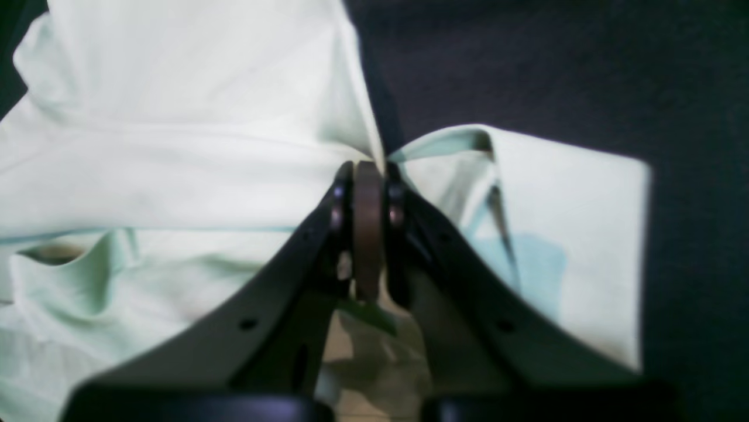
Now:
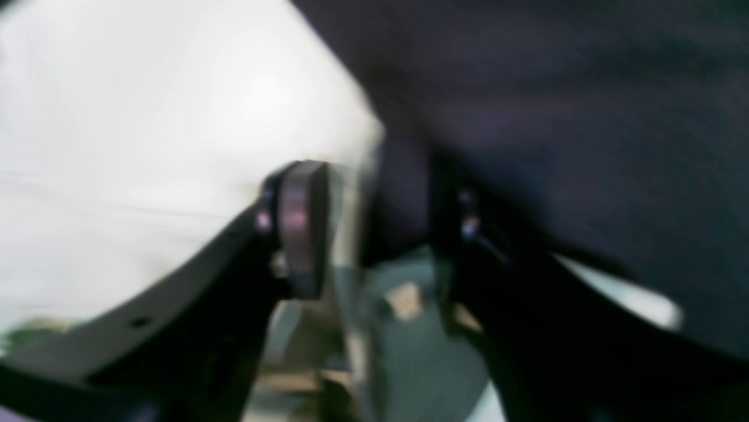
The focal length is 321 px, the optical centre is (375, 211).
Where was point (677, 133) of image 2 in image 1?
[626, 26]
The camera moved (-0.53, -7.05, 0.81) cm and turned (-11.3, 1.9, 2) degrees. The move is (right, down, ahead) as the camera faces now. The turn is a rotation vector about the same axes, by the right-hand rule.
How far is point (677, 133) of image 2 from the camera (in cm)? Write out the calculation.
In image 1: (626, 26)
Lens distortion: small
Corrected for the turn = (626, 26) rotated by (11.3, -1.9, -2) degrees = (637, -74)
Shift in y = -74 - 133 = -207 px
Pixels from centre = -74 - 211 = -285 px
Depth = (focal length * move down - pixels from centre * move ahead) / shift = (321 * (-7.05) - (-285) * 0.81) / (-207) = (-2263.05 - (-230.85)) / (-207) = -2032.2 / (-207) = 9.8 cm
